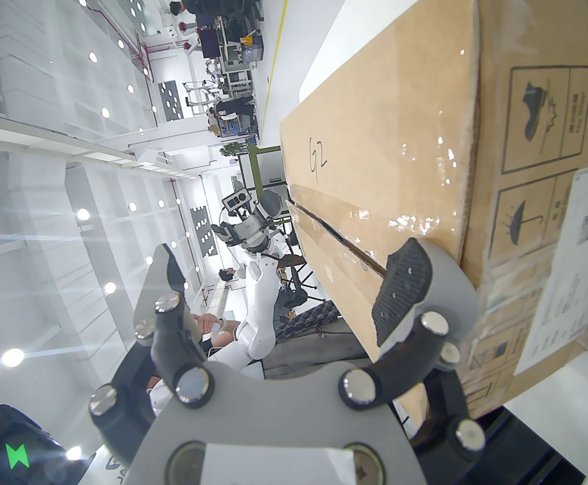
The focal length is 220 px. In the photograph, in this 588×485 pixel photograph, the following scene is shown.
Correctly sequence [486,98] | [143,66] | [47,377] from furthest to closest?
[143,66] > [47,377] > [486,98]

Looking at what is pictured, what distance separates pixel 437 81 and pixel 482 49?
0.52 inches

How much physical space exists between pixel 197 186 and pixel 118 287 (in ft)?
10.999

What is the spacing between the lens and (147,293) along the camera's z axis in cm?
8.8

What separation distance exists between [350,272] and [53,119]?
17.528 feet

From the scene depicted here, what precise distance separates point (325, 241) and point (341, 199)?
0.240 ft

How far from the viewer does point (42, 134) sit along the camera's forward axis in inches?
110.99

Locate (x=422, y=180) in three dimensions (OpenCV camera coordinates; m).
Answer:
(0.048, -0.023, 0.083)

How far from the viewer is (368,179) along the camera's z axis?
121 mm

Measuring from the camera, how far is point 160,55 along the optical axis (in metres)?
5.111

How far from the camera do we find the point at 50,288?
3182 mm

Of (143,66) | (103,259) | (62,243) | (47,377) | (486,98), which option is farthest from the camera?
(143,66)

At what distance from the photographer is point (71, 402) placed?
10.431 ft

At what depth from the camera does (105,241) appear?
4087mm

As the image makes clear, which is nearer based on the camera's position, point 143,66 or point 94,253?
point 94,253

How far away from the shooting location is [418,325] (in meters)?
0.068

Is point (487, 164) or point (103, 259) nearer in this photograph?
point (487, 164)

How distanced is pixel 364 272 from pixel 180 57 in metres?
7.508

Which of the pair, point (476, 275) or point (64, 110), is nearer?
point (476, 275)

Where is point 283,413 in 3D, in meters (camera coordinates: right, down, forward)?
(-0.003, 0.041, 0.052)

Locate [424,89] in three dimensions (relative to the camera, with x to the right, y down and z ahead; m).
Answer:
(0.043, -0.051, 0.070)

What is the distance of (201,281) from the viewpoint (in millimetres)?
6738

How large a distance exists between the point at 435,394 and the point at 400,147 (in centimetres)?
9.0
